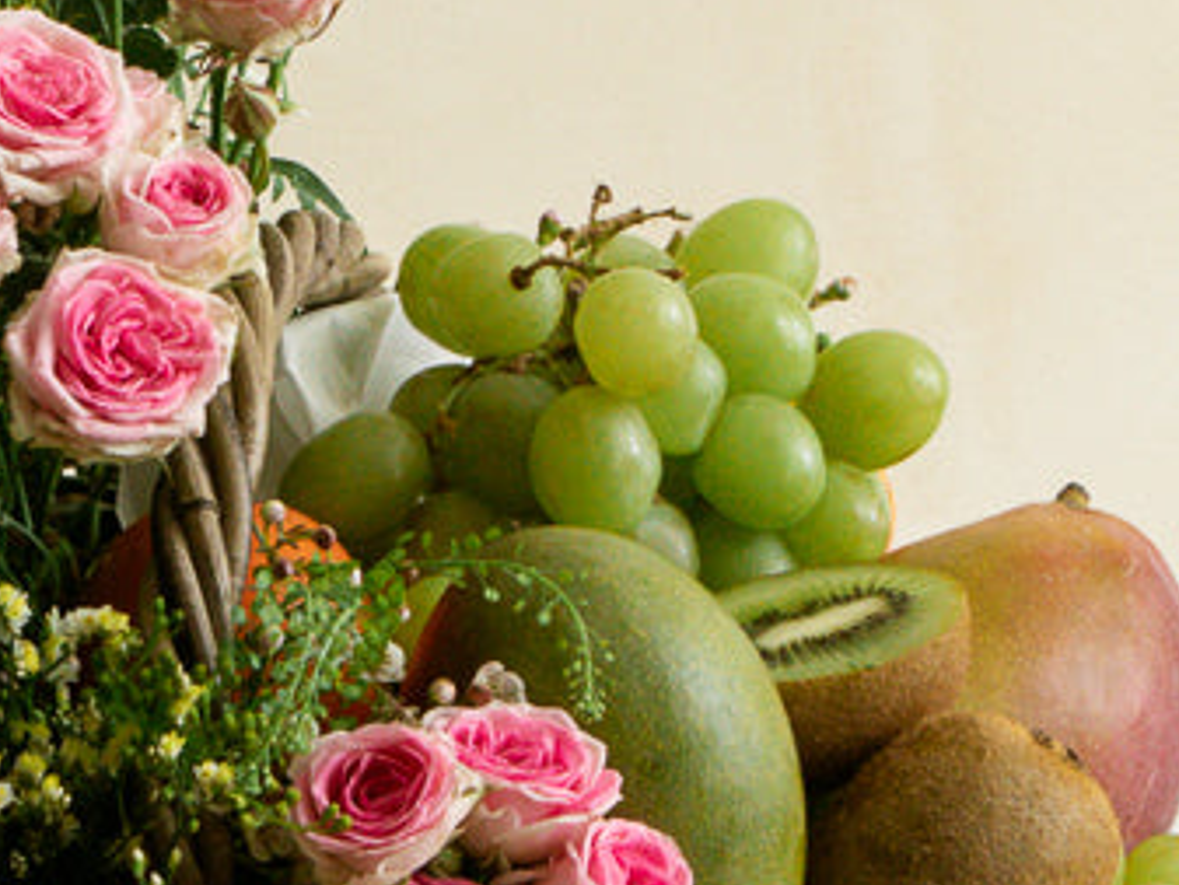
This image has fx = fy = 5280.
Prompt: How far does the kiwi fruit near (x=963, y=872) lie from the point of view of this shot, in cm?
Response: 115.0 centimeters

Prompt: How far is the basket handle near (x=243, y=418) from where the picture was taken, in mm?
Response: 1139 millimeters

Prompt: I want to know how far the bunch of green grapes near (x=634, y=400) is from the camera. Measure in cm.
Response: 127.4 centimeters

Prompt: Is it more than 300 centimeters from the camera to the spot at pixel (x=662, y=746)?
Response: no

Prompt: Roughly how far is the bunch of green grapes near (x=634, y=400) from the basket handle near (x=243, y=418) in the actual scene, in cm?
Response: 16.7 centimeters

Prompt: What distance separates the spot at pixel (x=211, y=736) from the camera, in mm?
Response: 1104 millimeters

